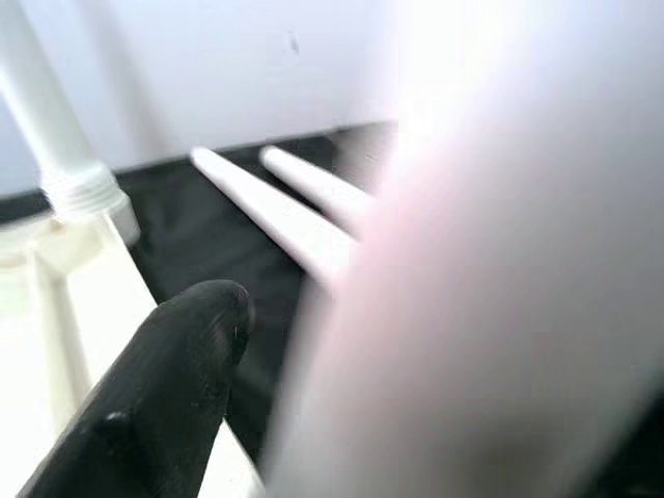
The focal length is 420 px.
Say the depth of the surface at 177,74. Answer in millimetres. 466 millimetres.
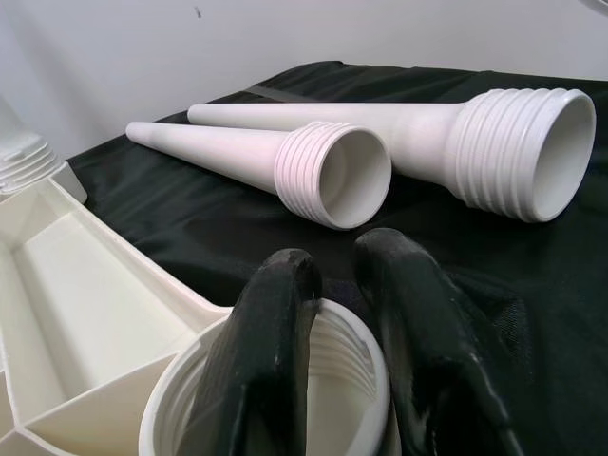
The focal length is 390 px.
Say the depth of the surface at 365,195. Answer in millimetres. 197 millimetres.
